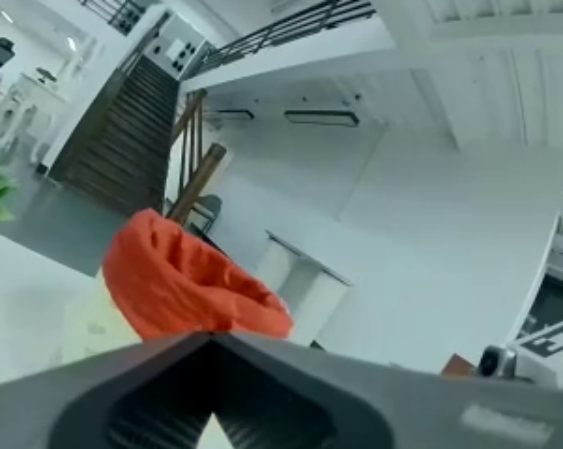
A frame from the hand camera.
- please estimate depth for point x=23, y=55
- roughly 2.79 m
- distance camera the container near x=187, y=283
- roughly 0.17 m
- what is distance of point x=115, y=264 to the camera
- roughly 0.18 m
